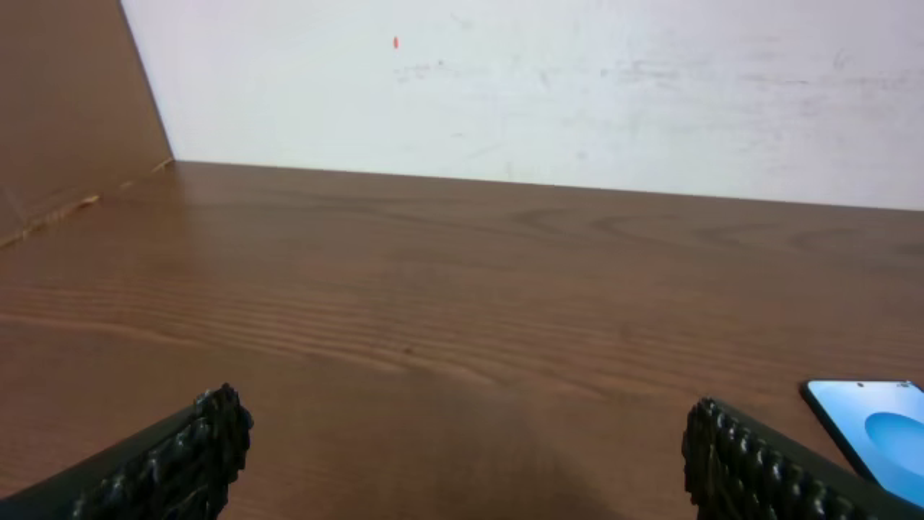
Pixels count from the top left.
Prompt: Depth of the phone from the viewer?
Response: 293 millimeters

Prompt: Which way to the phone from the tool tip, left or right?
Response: right

